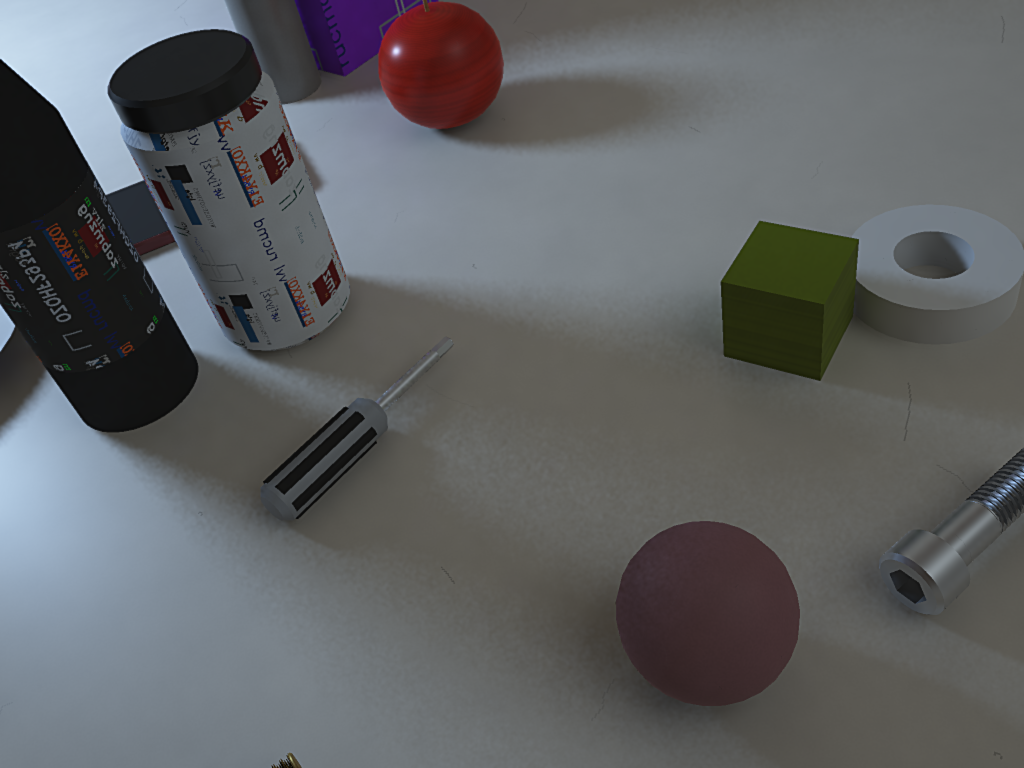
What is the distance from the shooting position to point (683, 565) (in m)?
0.297

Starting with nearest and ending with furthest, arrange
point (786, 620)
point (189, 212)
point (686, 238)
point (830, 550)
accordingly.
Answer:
point (786, 620)
point (830, 550)
point (189, 212)
point (686, 238)

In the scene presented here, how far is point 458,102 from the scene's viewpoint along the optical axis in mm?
573

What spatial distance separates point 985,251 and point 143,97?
0.350 meters

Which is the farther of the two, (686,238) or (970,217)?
(686,238)

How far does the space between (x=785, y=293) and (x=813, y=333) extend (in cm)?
2.0

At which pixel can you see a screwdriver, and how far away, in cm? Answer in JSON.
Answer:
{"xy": [337, 446], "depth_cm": 41.3}

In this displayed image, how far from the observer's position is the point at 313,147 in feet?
2.041

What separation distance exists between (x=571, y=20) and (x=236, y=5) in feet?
0.718

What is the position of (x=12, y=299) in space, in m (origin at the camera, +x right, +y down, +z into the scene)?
(-0.205, -0.035, 0.413)

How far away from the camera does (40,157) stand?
383mm

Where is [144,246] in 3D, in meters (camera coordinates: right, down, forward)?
(-0.207, -0.078, 0.567)

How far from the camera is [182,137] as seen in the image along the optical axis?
0.404 meters

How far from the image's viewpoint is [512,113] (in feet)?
1.995

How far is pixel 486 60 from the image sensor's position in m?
0.570

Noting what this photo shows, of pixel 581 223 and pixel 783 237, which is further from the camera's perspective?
pixel 581 223

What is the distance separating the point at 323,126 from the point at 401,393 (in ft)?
0.888

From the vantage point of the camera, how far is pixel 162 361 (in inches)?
18.10
